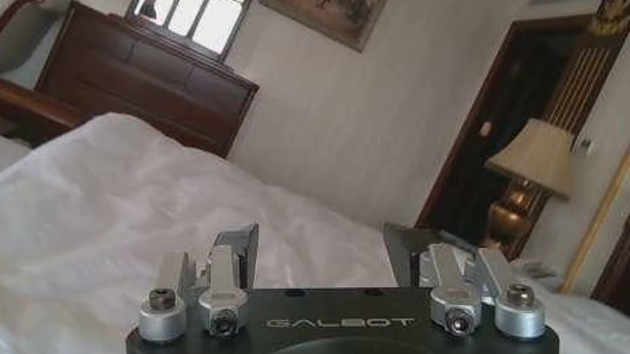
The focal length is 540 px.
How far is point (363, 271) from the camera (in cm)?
118.9
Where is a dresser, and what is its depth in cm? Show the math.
Location: (109, 64)
Endpoints: (55, 44), (240, 124)
Size in pixels = √((240 - 55)² + (124 - 44)²) = 202 px
Real size ≈ 115.0 cm
Distance = focal length × real size / size in pixels = 540 × 115.0 / 202 = 307.4 cm
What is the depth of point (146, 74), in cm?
313.6
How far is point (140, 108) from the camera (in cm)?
316.0
